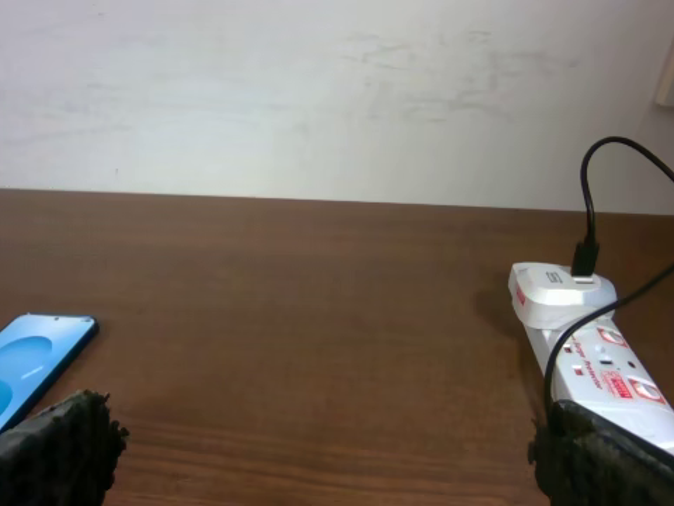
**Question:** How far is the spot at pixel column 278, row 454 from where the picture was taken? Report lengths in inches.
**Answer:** It's roughly 11.0 in from the lens.

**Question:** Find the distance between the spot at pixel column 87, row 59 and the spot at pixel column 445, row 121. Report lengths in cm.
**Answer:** 45.6 cm

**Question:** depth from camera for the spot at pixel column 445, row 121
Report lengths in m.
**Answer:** It's about 0.571 m away.

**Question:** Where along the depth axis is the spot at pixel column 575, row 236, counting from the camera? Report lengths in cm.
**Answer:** About 55.1 cm.

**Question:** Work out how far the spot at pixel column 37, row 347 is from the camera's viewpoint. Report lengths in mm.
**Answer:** Looks like 348 mm.

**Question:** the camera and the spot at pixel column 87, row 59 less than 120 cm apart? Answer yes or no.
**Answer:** yes

